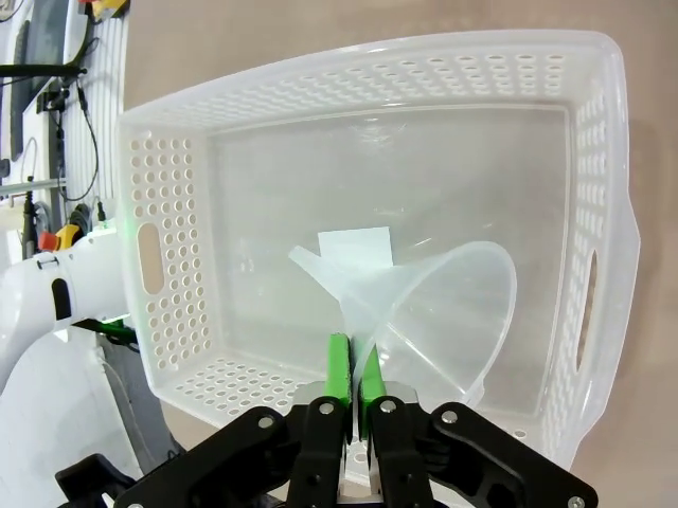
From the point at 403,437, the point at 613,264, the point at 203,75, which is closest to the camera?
the point at 403,437

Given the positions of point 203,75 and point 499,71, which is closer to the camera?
point 499,71

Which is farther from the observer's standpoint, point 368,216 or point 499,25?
point 368,216

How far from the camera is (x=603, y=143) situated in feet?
0.384

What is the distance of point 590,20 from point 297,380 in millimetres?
308

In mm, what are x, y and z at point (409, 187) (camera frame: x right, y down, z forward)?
(40, -41, 218)

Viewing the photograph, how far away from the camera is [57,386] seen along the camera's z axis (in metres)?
1.872

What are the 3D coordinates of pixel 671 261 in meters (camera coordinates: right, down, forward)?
(0.179, 0.002, 0.153)

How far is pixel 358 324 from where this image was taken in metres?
0.150

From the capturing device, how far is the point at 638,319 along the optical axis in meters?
0.168

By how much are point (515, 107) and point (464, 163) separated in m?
0.043

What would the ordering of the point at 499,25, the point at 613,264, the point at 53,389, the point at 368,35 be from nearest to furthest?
the point at 613,264, the point at 499,25, the point at 368,35, the point at 53,389

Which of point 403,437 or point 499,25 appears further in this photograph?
point 499,25

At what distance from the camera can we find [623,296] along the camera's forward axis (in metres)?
0.114

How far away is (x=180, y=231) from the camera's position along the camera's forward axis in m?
0.280

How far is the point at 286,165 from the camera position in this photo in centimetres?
25.5

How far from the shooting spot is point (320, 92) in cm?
18.8

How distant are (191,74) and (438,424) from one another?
0.314 metres

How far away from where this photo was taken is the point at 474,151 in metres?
0.196

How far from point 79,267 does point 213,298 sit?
0.957 feet

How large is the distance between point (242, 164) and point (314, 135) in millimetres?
65

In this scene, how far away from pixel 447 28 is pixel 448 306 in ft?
0.537

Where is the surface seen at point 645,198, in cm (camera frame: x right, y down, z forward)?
(16.1, -3.2, 15.6)
